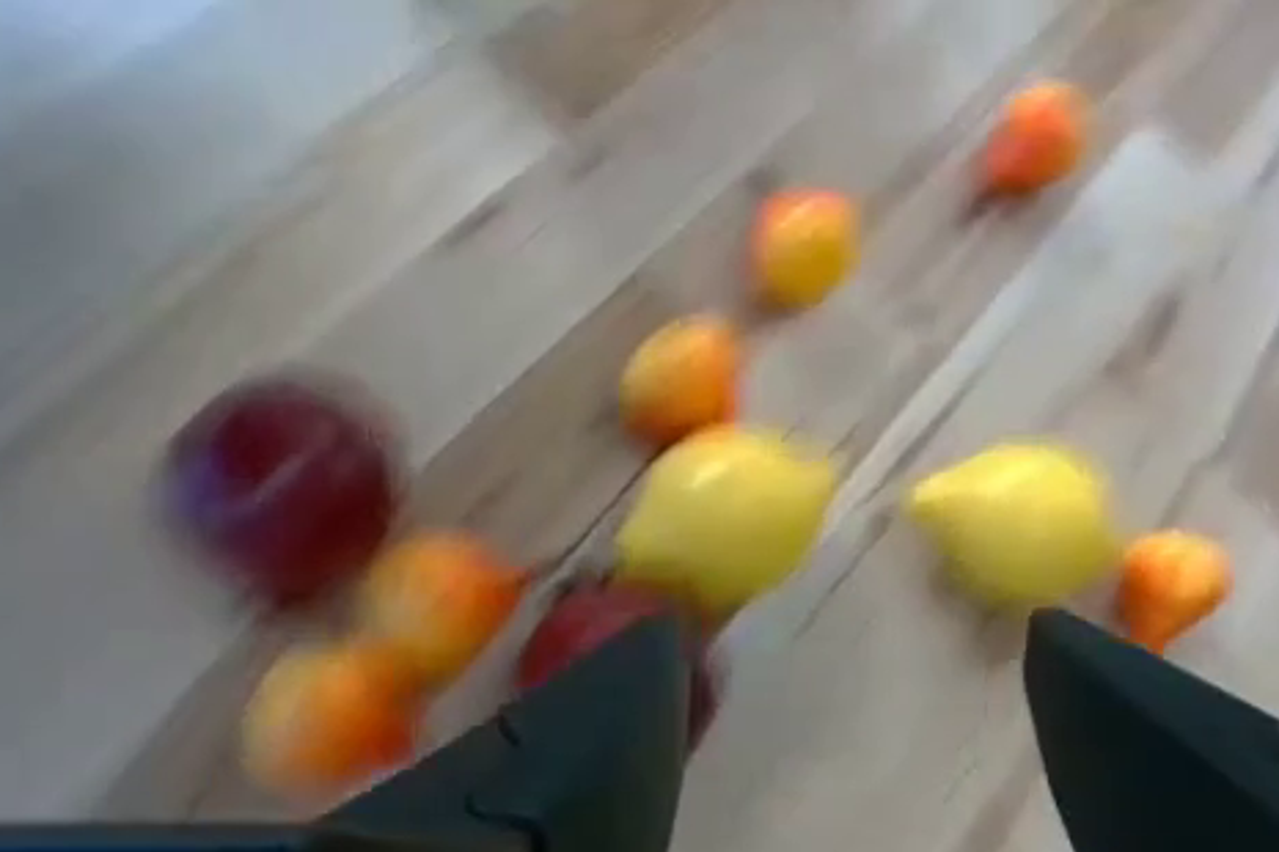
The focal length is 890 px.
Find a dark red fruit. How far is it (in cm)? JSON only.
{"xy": [281, 487], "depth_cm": 18.2}
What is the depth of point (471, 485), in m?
0.233
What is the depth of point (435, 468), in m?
0.231
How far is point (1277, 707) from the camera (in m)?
0.287
